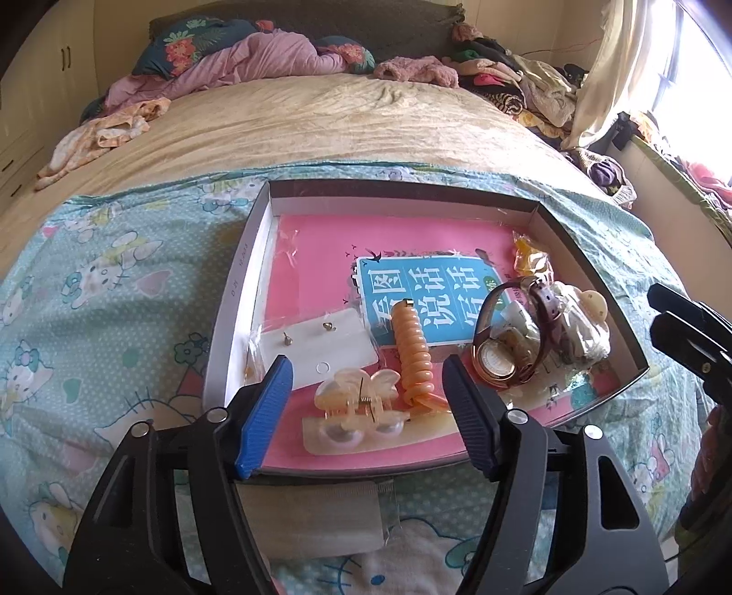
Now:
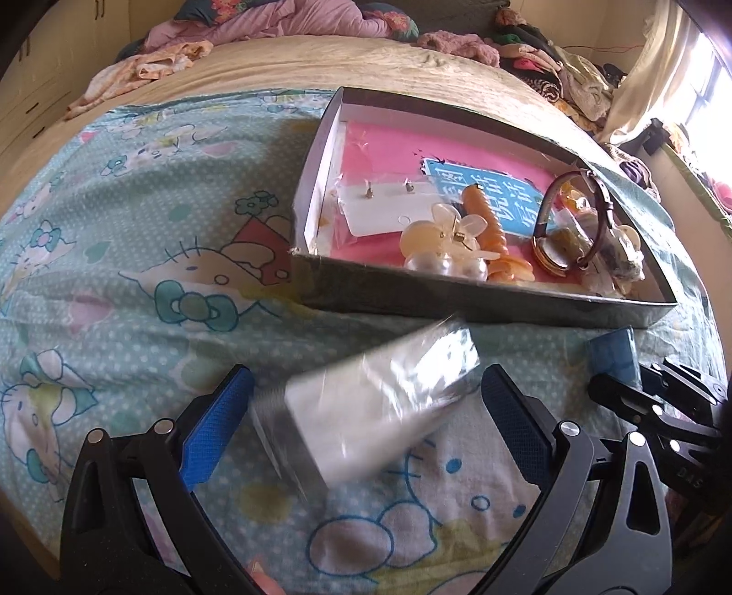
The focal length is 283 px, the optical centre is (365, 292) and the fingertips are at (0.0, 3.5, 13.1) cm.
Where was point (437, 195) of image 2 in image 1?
[360, 326]
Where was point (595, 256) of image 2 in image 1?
[545, 359]
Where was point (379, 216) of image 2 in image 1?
[297, 366]
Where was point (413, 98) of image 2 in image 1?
[345, 179]
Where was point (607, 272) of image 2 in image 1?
[560, 369]
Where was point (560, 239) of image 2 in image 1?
[507, 340]
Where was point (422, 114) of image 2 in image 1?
[357, 195]
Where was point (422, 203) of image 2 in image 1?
[342, 344]
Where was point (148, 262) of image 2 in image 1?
[115, 411]
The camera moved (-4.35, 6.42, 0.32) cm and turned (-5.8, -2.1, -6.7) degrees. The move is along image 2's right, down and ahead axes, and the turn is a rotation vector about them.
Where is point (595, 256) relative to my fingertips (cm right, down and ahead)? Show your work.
In image 1: (545, 359)
Lens distortion: too large to triangulate
Depth ≈ 14.9 cm
Right of the camera ≈ 16.3 cm
Down from the camera ≈ -2.5 cm
From the fingertips = (right, down, depth) - fingertips = (16.3, -2.5, 14.9) - (0.0, 3.5, 13.1) = (16.3, -6.0, 1.8) cm
Would closing now pinch that exact spot? no
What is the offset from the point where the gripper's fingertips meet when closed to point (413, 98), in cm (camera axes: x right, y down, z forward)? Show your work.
In image 1: (345, 179)
Lens distortion: too large to triangulate
Depth ≈ 22.9 cm
Right of the camera ≈ 4.8 cm
Down from the camera ≈ -19.2 cm
From the fingertips = (right, down, depth) - fingertips = (4.8, -19.2, 22.9) - (0.0, 3.5, 13.1) = (4.8, -22.7, 9.8) cm
Would closing now pinch that exact spot? no
